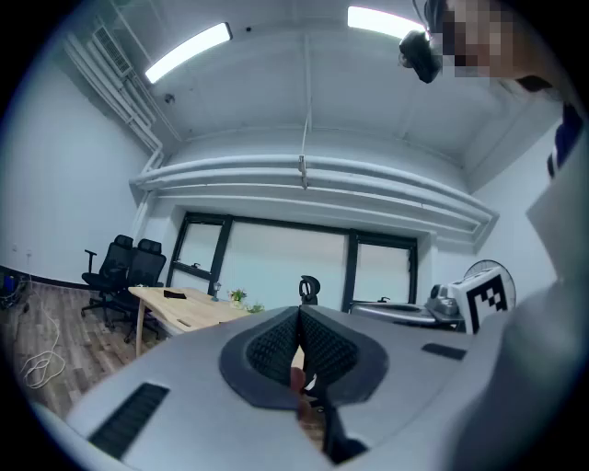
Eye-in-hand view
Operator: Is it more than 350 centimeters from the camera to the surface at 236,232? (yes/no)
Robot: No
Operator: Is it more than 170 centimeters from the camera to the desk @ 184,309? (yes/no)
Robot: No
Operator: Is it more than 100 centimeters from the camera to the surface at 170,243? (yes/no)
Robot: Yes
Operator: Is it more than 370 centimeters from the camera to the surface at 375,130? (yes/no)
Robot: No
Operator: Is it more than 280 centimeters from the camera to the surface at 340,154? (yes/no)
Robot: No
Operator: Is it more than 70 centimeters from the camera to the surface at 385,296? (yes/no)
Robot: Yes
